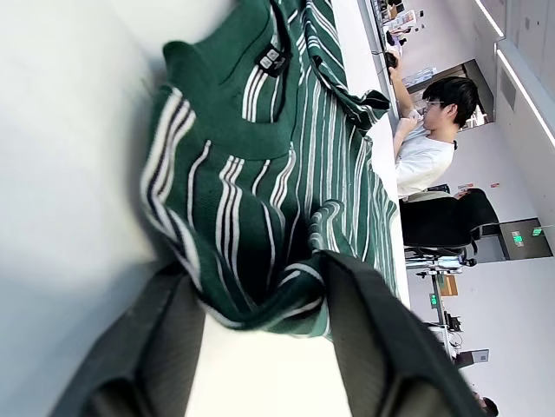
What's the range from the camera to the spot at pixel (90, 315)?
7.7 cm

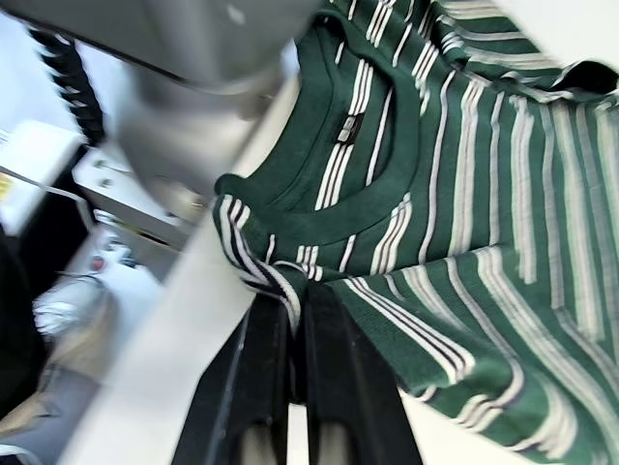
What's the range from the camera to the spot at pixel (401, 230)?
17.1 cm

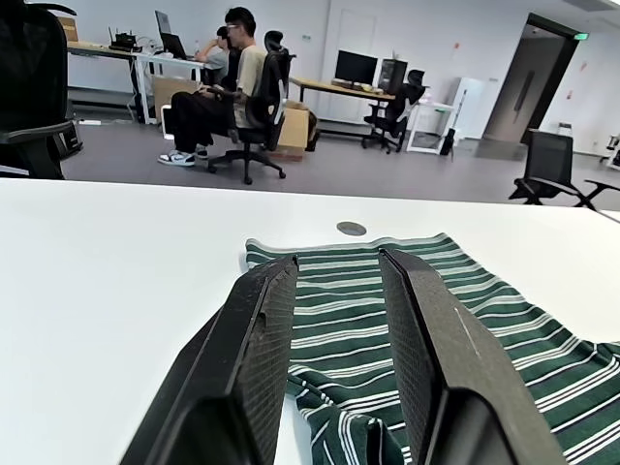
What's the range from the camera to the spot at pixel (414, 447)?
6.4 cm

